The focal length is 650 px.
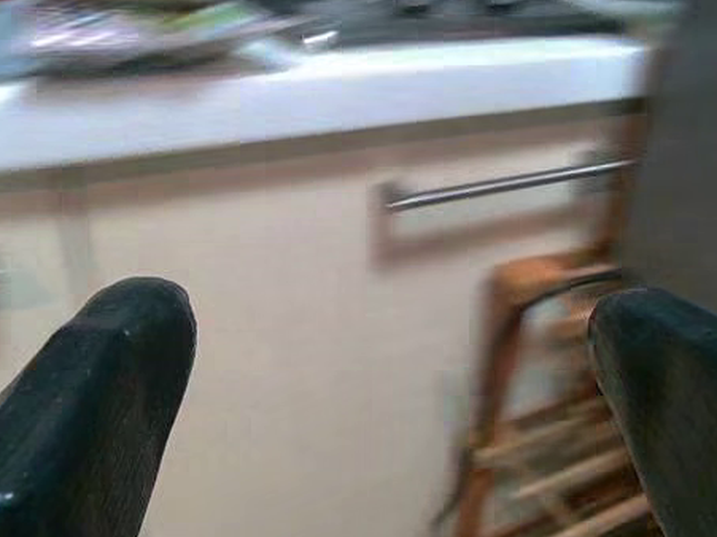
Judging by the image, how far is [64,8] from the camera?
30.2 centimetres

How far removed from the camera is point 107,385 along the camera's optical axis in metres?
0.069

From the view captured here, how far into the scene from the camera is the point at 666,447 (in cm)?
8.4

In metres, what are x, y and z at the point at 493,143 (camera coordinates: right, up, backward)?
(0.090, 0.084, -0.432)

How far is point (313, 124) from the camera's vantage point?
0.354 meters

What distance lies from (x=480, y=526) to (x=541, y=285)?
0.271 metres

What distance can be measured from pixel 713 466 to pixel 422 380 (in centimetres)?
44.5

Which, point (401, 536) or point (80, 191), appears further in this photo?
point (401, 536)

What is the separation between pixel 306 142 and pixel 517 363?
26.4cm

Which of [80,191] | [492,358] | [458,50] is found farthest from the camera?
[492,358]

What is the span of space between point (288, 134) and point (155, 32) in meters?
0.085

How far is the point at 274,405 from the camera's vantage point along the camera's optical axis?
455mm

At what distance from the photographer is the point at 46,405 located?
6.3 centimetres

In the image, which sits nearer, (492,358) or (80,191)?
(80,191)

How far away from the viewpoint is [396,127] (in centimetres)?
38.8

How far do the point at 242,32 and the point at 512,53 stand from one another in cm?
18.0

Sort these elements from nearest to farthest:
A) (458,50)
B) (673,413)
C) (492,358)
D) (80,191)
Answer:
(673,413), (80,191), (458,50), (492,358)

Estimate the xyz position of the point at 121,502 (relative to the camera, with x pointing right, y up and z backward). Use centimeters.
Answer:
(-2.7, -2.7, -7.5)

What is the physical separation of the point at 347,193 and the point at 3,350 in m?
0.211

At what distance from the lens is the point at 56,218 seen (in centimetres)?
31.9

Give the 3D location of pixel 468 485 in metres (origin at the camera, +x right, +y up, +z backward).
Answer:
(0.099, -0.197, -0.597)

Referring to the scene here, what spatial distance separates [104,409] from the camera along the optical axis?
68 millimetres
